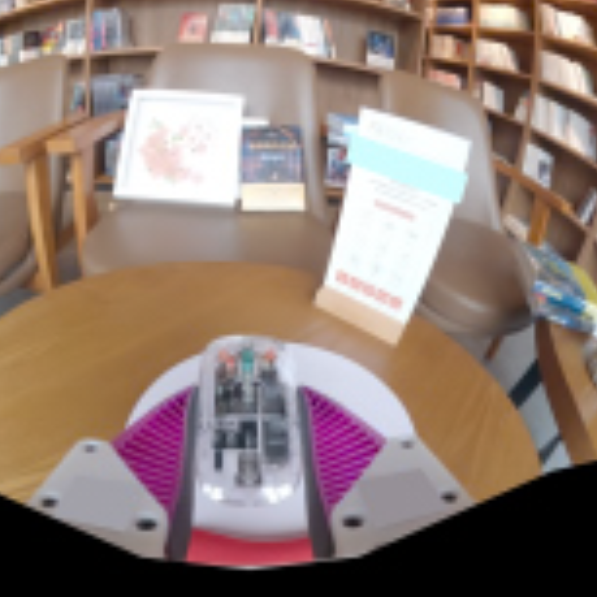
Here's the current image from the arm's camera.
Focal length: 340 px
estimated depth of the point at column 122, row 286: 14.0 in
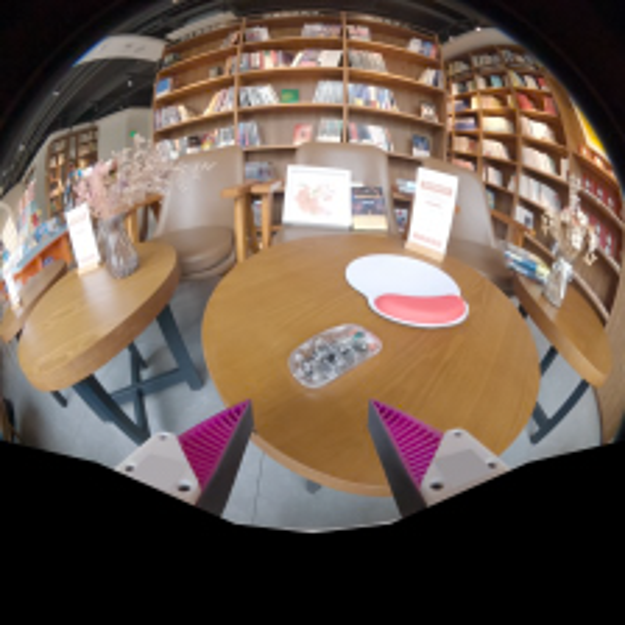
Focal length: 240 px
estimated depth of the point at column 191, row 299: 53.3 in
